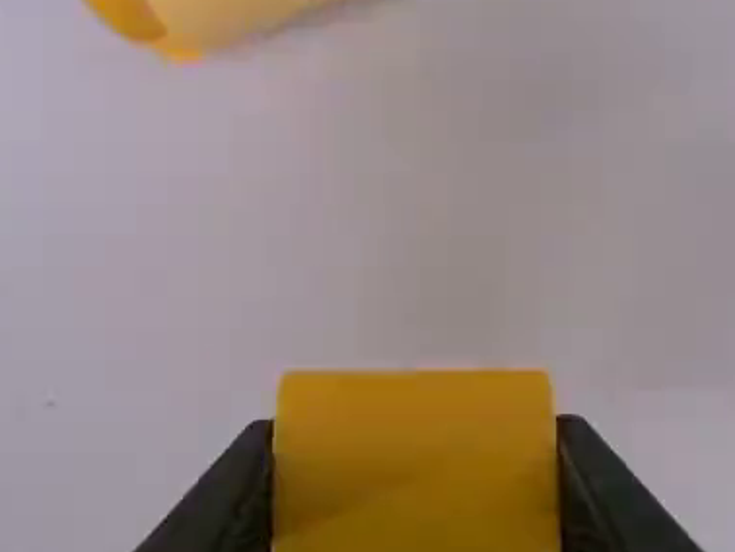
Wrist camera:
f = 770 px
### What depth would a depth sensor at the camera report for the yellow block located at (417, 512)? I need it in meters.
0.083

